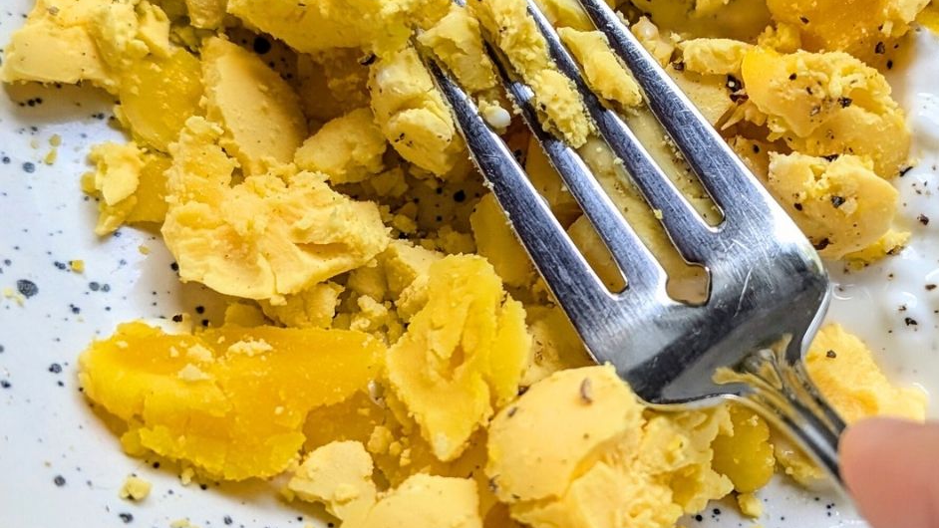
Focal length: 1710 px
Operator: how far the fork tine located at (x=628, y=147) from the silver fork located at (x=731, y=248)
Robot: About 19 mm
Operator: The fork tine located at (x=628, y=147) — depth?
Robot: About 219 mm
Operator: What's the camera's distance to the silver fork located at (x=731, y=248)?
Robot: About 213 mm
Operator: Checking: how far is the yellow egg yolk piece located at (x=225, y=392) from my camera right now?
Robot: About 205 mm
Operator: dist the spot at (x=214, y=156) to the yellow egg yolk piece located at (x=225, y=392)?
Robot: About 31 mm
Operator: dist the spot at (x=209, y=89) to the spot at (x=547, y=14)?
Robot: About 46 mm
